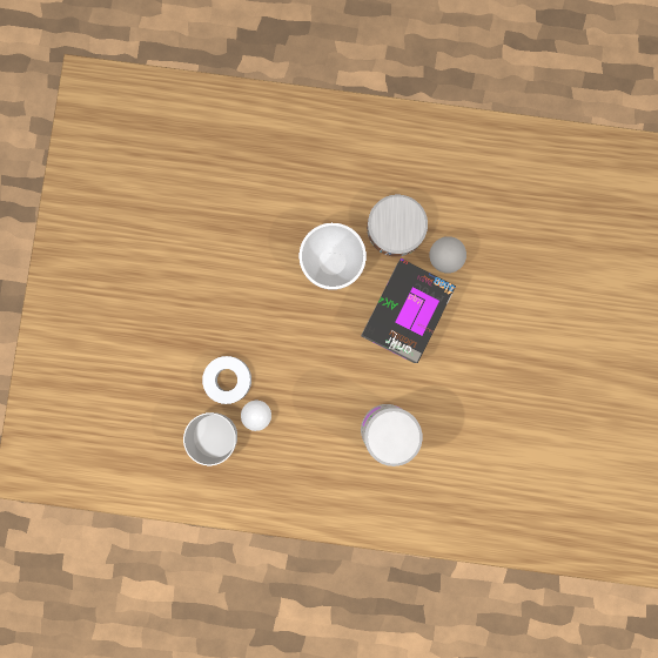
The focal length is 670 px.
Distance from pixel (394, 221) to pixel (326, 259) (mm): 112 mm
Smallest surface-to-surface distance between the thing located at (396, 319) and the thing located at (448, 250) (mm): 12 mm
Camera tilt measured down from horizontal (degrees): 86°
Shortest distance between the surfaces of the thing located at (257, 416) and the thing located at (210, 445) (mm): 12 mm
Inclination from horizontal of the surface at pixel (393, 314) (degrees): 0°
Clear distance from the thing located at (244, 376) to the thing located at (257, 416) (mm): 11 mm
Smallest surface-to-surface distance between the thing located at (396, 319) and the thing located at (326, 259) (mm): 39 mm
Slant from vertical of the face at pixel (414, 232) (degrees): 90°
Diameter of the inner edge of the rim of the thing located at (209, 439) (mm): 68 mm
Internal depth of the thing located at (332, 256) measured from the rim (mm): 46 mm
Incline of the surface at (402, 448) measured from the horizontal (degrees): 0°
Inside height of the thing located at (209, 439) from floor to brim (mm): 45 mm
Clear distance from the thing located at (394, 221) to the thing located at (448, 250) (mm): 15 mm
